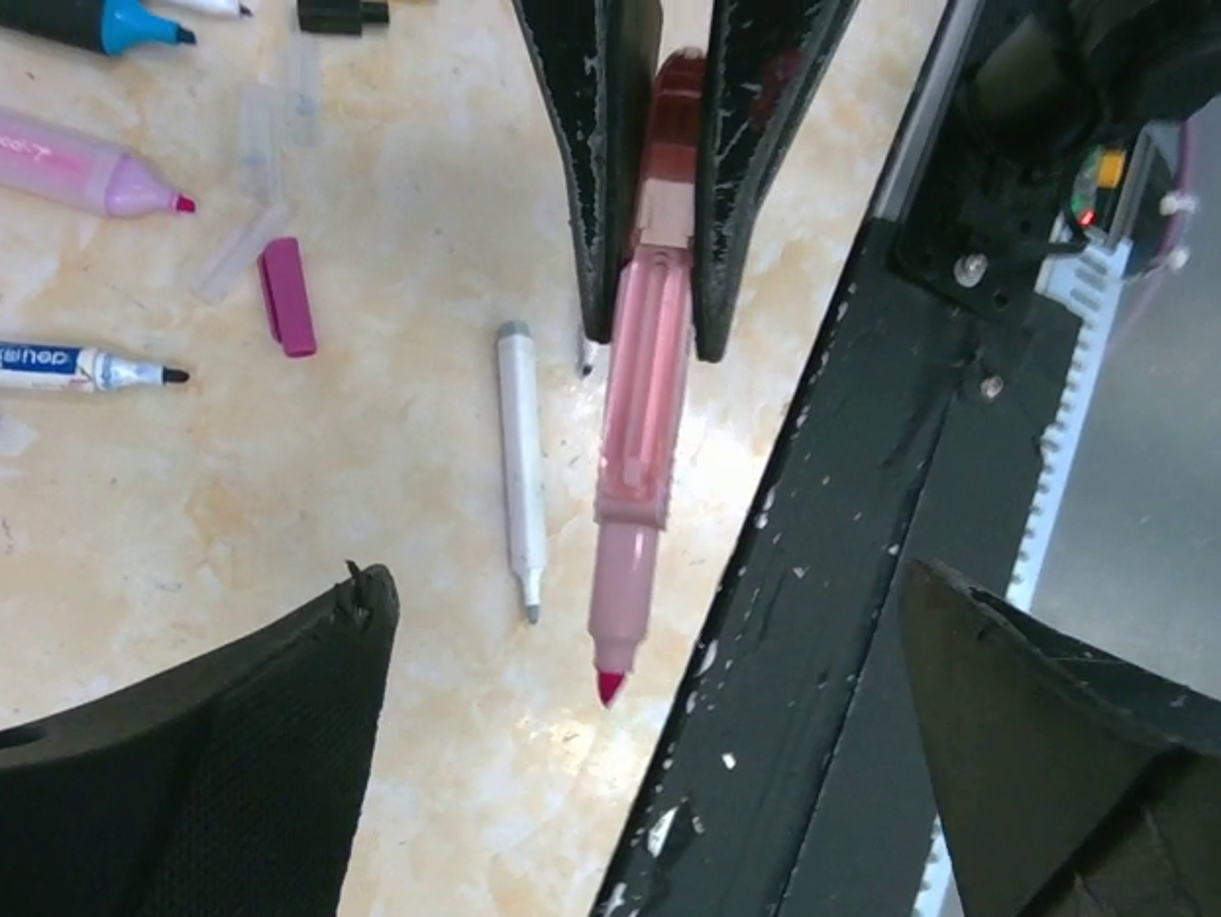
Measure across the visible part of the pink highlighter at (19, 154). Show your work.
Physical size ≈ 2.4 cm
Opposite edges: (10, 187), (31, 118)
Apparent size = √((31 - 10)² + (187 - 118)²) = 72 px
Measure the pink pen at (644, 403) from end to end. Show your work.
Physical size ≈ 11.3 cm
Opposite edges: (616, 693), (680, 52)
Apparent size = √((680 - 616)² + (693 - 52)²) = 644 px
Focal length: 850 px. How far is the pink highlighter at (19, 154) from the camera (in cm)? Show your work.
Distance from the camera = focal length × physical size / apparent size = 850 × 2.4 / 72 = 28.3 cm
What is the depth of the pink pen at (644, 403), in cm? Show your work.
Distance from the camera = focal length × physical size / apparent size = 850 × 11.3 / 644 = 14.9 cm
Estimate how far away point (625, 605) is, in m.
0.14
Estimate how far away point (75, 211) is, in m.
0.29
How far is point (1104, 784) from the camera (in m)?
0.08
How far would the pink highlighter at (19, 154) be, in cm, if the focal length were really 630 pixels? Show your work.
Distance from the camera = focal length × physical size / apparent size = 630 × 2.4 / 72 = 21.0 cm
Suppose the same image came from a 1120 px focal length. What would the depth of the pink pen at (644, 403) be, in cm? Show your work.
Distance from the camera = focal length × physical size / apparent size = 1120 × 11.3 / 644 = 19.7 cm
